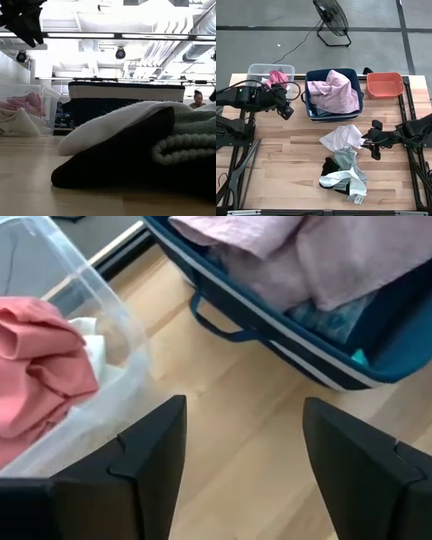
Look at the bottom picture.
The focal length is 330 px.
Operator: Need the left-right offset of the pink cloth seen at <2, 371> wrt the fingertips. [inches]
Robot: I'd say 6.6 in to the left.
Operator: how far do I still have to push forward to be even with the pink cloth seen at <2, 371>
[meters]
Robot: 0.128 m in the pointing direction.
